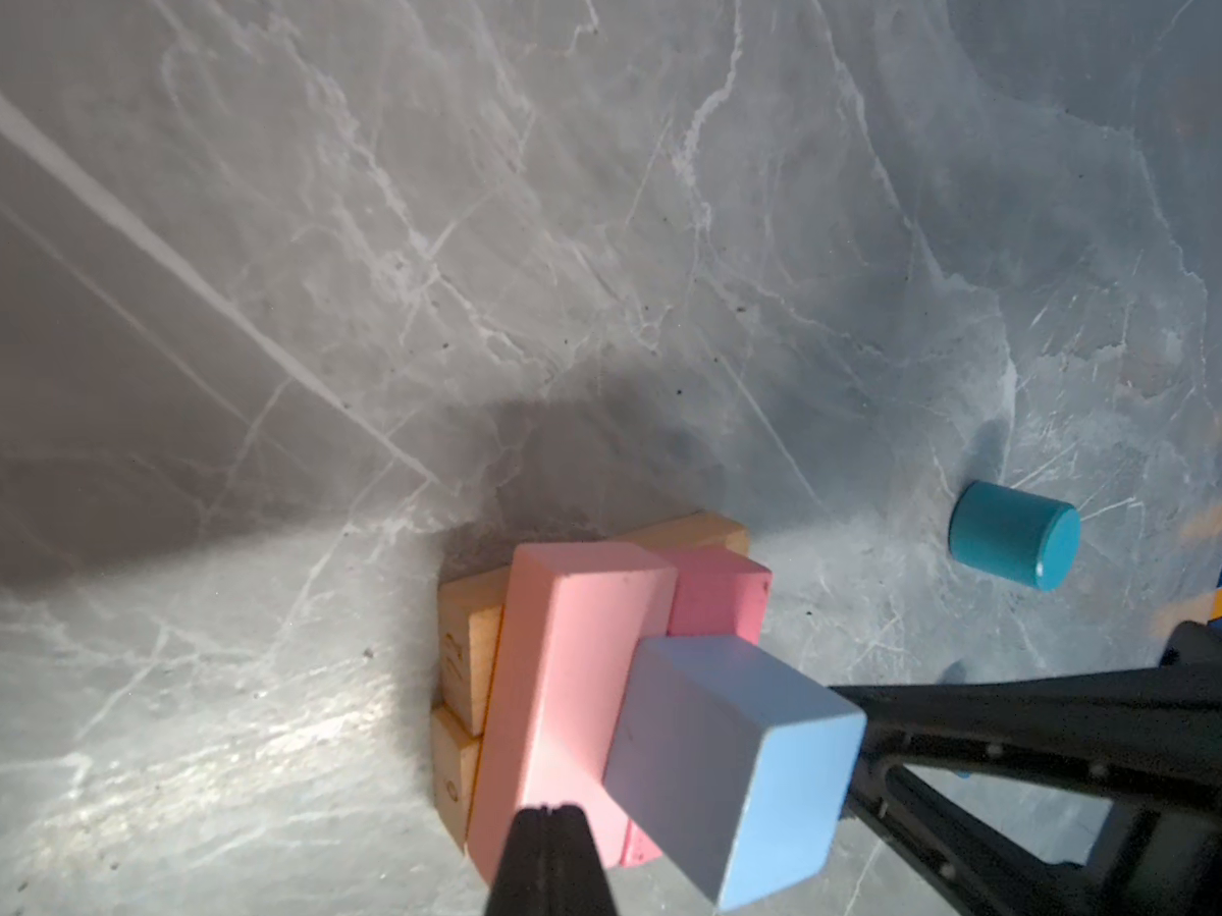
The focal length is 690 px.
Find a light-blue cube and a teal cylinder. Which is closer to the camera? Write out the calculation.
Light-blue cube: pixel (734, 749), depth ≈ 10.9 cm
Teal cylinder: pixel (1013, 532), depth ≈ 23.5 cm
Compare the depths: 10.9 < 23.5
Closer to the camera: light-blue cube
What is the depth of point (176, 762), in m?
0.12
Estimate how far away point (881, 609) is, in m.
0.24
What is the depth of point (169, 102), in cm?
9.7
